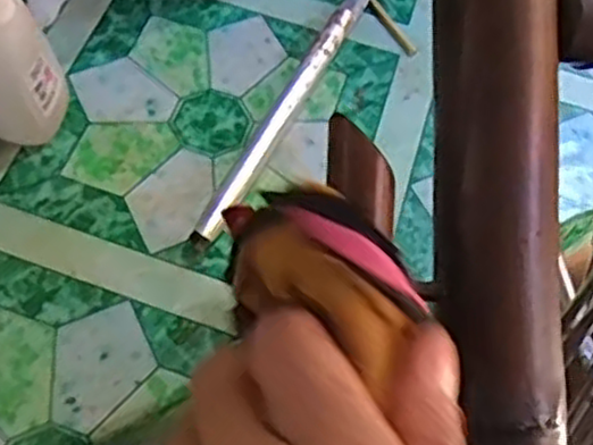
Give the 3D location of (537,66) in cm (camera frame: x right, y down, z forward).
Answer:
(7.1, -4.6, 23.8)

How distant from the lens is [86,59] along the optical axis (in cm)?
43.1

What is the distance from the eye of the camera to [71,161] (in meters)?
0.395

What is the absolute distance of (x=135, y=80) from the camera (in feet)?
1.387

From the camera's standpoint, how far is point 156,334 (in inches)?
13.61

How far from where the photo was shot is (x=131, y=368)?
1.107 ft

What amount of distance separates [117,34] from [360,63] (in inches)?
5.13

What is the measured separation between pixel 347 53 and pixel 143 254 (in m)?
0.158

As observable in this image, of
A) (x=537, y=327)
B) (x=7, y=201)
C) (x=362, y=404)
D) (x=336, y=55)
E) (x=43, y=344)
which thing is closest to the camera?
(x=362, y=404)

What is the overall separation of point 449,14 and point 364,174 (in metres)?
0.061

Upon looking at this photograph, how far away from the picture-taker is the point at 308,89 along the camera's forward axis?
0.409m

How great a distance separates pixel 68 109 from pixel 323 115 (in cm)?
12.7

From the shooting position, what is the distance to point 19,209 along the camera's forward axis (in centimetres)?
37.8

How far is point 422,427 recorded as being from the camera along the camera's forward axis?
19.3 centimetres

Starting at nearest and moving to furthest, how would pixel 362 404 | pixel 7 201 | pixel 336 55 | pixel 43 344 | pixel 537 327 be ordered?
pixel 362 404 < pixel 537 327 < pixel 43 344 < pixel 7 201 < pixel 336 55

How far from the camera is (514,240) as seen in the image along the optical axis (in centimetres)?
23.5

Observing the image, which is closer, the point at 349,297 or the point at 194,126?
the point at 349,297

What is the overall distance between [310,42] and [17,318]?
8.11 inches

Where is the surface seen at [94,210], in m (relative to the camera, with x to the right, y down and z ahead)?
(-0.092, -0.005, 0.379)

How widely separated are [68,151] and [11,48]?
5.8 cm

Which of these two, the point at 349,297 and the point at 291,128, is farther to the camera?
the point at 291,128

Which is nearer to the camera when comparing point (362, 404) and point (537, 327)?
point (362, 404)

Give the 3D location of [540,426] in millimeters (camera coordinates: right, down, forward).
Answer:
(66, 55, 217)
